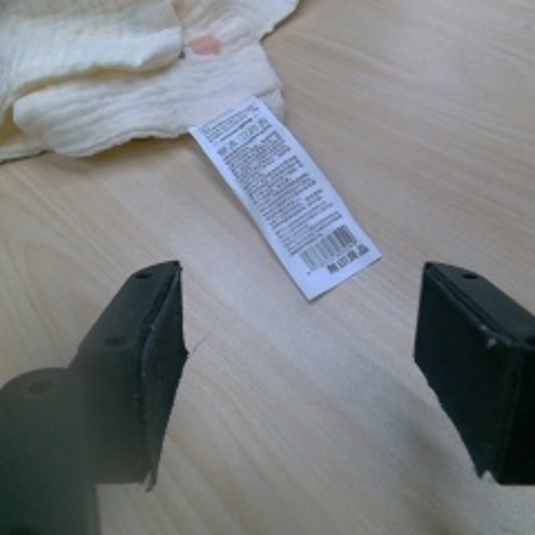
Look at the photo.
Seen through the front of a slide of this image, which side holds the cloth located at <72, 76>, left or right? left
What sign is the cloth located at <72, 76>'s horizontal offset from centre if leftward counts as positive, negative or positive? positive
